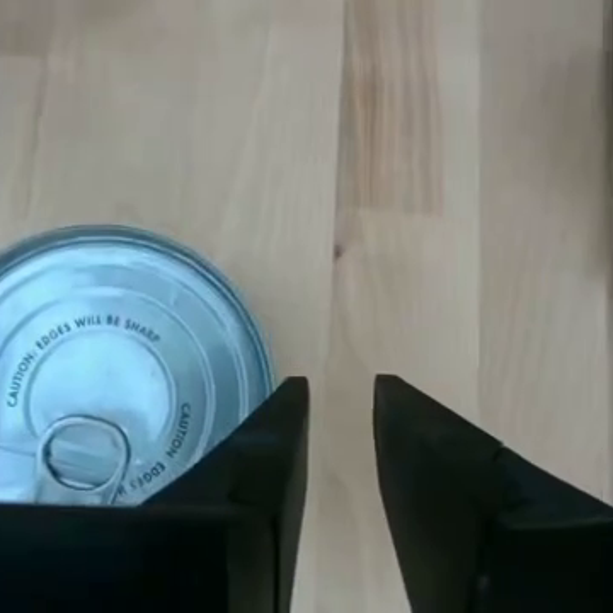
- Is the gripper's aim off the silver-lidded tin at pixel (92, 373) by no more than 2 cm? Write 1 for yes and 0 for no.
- 0
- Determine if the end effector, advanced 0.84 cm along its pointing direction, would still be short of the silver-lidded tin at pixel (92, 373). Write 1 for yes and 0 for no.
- 1
